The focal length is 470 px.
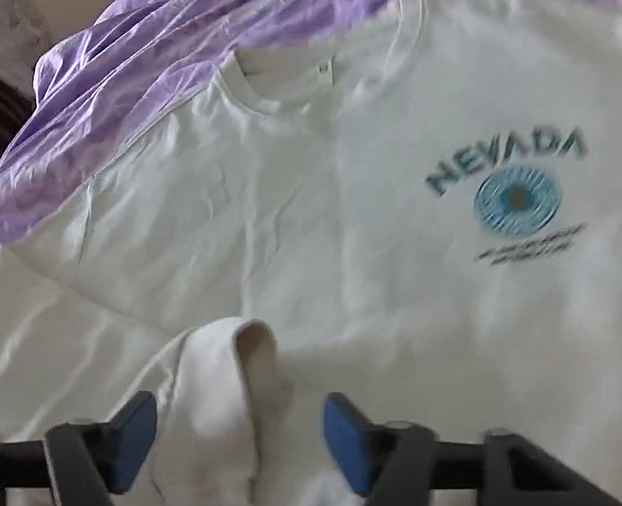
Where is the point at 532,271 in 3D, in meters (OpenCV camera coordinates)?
(0.104, 0.007, 0.202)

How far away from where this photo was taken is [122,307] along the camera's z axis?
0.984ft

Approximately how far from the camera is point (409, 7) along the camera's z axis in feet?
1.134

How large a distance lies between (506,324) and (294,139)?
0.194 m

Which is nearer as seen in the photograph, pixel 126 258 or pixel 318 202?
pixel 318 202

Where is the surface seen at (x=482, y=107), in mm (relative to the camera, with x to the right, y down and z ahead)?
(108, -91, 268)

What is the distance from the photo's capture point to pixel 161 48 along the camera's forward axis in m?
0.534

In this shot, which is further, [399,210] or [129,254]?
[129,254]

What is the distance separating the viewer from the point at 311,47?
390 mm

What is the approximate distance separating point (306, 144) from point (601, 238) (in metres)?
0.197

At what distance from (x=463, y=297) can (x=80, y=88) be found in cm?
60.9

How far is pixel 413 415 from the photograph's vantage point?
7.22 inches

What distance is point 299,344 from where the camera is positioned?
0.756 ft

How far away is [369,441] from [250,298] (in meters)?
0.174

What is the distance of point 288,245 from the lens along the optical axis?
0.272 m

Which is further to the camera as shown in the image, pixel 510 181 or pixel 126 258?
pixel 126 258

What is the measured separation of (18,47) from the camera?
1505mm

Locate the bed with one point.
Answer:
[183, 23]
